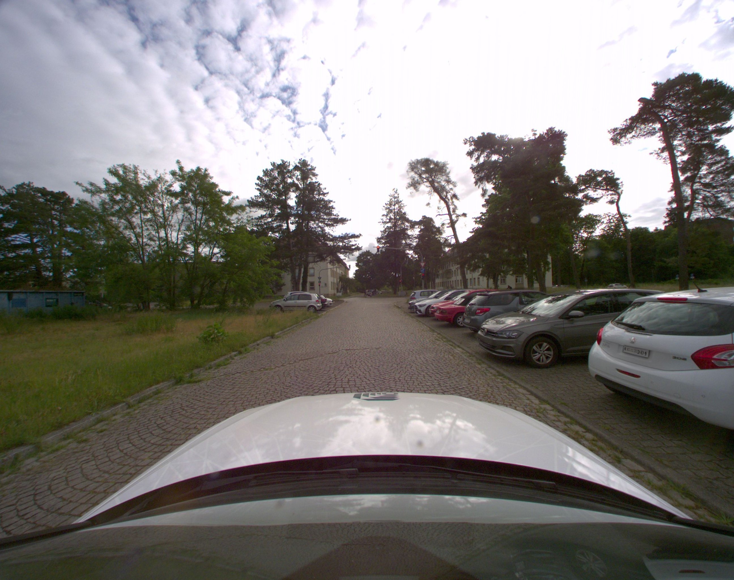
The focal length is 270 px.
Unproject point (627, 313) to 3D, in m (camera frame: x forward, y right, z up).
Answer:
(3.51, 3.26, -0.32)

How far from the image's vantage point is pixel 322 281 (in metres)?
69.1

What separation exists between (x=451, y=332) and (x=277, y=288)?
5900cm

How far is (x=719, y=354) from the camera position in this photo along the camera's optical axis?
2.60 metres

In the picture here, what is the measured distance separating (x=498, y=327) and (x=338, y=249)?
112ft

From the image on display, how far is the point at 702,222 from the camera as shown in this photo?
41.0 meters

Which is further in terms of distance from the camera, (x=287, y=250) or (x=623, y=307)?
(x=287, y=250)

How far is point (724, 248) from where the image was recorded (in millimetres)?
76066

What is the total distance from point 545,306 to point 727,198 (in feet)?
197

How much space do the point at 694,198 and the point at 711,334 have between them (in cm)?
5938

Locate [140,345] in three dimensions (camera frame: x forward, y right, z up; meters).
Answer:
(8.12, -6.86, -1.68)

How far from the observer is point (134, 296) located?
1882 cm

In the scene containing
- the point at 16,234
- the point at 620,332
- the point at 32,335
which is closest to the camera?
the point at 620,332

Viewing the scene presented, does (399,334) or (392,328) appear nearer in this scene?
(399,334)

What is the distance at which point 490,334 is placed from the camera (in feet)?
19.5

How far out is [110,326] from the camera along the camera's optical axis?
13.1m

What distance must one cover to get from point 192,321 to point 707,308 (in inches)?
686

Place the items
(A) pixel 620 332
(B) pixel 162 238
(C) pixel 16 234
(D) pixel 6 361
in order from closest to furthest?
1. (A) pixel 620 332
2. (D) pixel 6 361
3. (B) pixel 162 238
4. (C) pixel 16 234

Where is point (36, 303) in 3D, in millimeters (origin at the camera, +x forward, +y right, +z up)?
(15212, -18585, -814)

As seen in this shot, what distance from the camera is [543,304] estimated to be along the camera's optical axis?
6129 mm

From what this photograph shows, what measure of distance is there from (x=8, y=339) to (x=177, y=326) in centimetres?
541

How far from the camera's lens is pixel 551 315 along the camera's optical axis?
5466mm

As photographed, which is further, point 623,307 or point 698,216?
point 698,216
